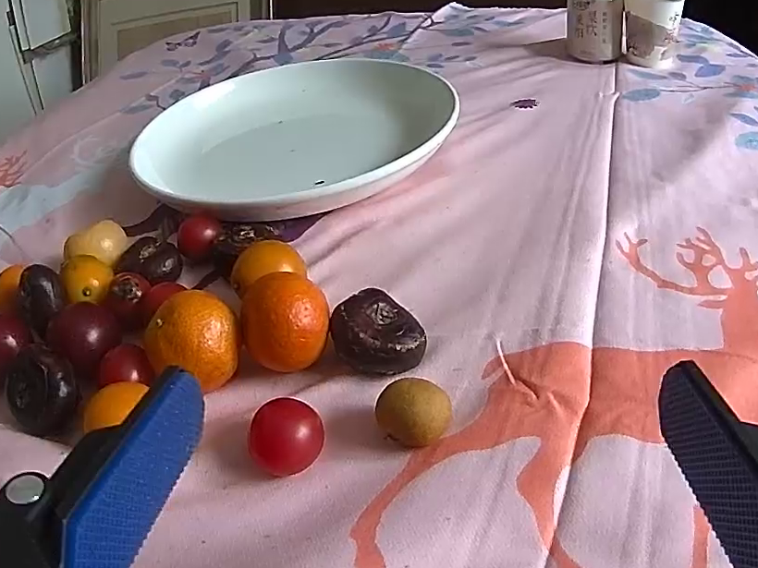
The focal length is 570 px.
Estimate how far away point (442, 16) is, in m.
0.789
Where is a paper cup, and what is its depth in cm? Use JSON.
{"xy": [654, 23], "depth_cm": 55.9}
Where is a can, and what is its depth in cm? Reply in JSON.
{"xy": [594, 20], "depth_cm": 58.7}
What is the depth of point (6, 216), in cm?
38.3
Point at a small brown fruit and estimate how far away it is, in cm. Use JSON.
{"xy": [414, 413], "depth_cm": 20.5}
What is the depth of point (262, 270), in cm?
27.0
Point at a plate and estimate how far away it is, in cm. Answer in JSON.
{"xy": [296, 138], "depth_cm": 45.4}
